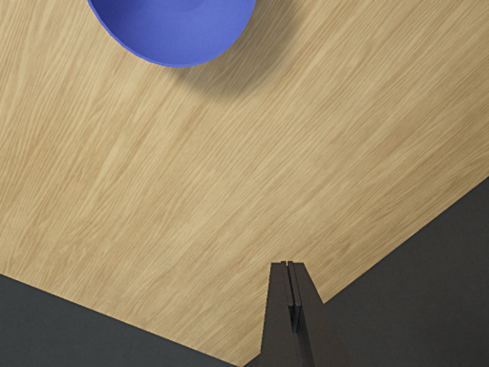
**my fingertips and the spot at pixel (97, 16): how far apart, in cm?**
30.8

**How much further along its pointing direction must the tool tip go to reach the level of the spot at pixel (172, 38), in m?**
0.295

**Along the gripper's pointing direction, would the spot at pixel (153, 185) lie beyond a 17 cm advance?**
Yes.

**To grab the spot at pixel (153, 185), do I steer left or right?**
left

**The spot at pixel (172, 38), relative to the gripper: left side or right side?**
left

